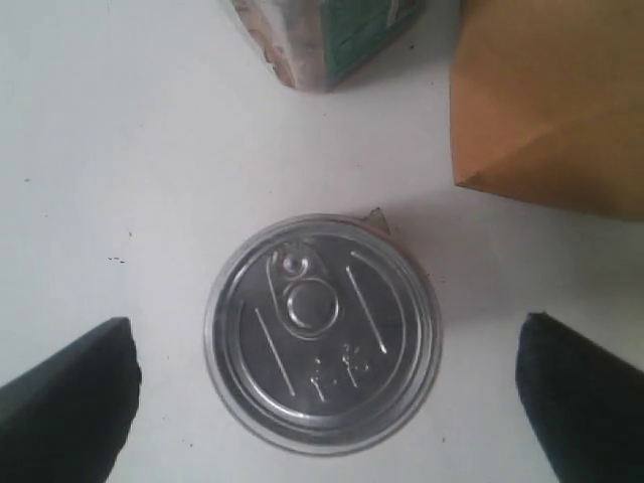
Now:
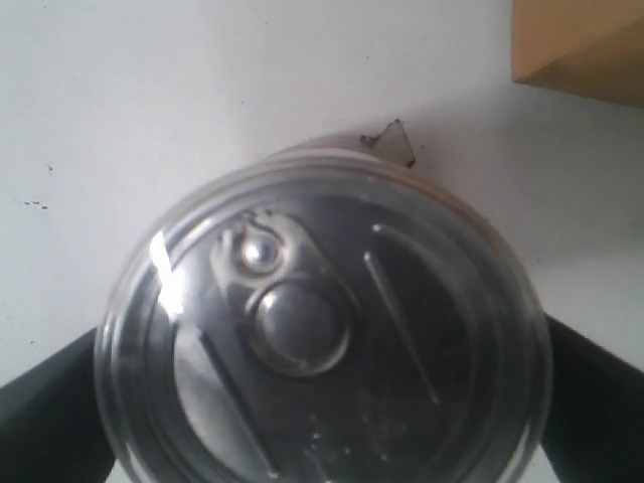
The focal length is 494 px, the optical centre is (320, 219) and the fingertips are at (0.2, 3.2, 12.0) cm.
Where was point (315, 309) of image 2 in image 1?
[319, 296]
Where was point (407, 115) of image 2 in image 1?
[384, 204]
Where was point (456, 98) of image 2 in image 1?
[418, 194]
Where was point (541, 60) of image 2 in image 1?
[469, 172]
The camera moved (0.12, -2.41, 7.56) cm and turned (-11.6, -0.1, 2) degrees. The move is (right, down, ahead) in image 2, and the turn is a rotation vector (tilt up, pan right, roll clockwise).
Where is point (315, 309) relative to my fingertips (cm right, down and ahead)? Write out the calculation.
In image 1: (319, 296)
Lens distortion: small
With the camera's turn undone = (319, 296) rotated by (11.6, 0.1, -2) degrees = (321, 195)
Disparity in y = 195 - 309 = -114 px
Pixels from centre = 195 - 219 = -24 px
Depth = (focal length × move down - pixels from centre × move ahead) / disparity = (494 × (-2.41) - (-24) × 7.56) / (-114) = (-1190.54 - (-181.44)) / (-114) = -1009.1 / (-114) = 8.9 cm
Right of the camera = (x - centre x) × depth / focal length = (315 - 320) × 8.9 / 494 = -0.1 cm
Down from the camera = (y - centre y) × depth / focal length = (309 - 219) × 8.9 / 494 = 1.6 cm
Offset = (right, down, depth) - fingertips = (-0.1, 1.6, 8.9) - (0.2, 3.2, 12.0) = (-0.3, -1.6, -3.1) cm
Between the fingers? no
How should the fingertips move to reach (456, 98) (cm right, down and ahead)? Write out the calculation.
In image 1: (418, 194)
Lens distortion: small
With the camera's turn undone = (418, 194) rotated by (11.6, 0.1, -2) degrees = (419, 88)
Disparity in x = 419 - 456 = -37 px
Pixels from centre = 419 - 320 = 99 px
Depth = (focal length × move right - pixels from centre × move ahead) / disparity = (494 × 0.12 - 99 × 7.56) / (-37) = (59.28 - 748.44) / (-37) = -689.16 / (-37) = 18.6 cm
Right of the camera = (x - centre x) × depth / focal length = (456 - 320) × 18.6 / 494 = 5.1 cm
Down from the camera = (y - centre y) × depth / focal length = (98 - 219) × 18.6 / 494 = -4.6 cm
Offset = (right, down, depth) - fingertips = (5.1, -4.6, 18.6) - (0.2, 3.2, 12.0) = (4.9, -7.8, 6.6) cm
Between the fingers? no
